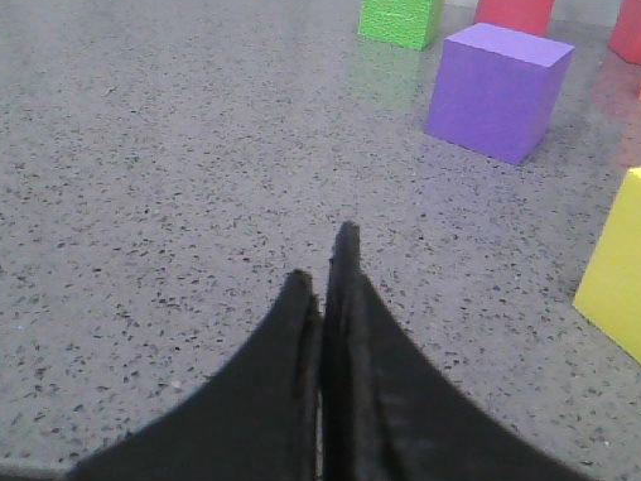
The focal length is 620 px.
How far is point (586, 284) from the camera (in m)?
0.238
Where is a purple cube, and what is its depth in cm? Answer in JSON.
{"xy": [500, 77], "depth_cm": 34.0}
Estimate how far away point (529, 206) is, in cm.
31.3
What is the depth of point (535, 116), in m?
0.343
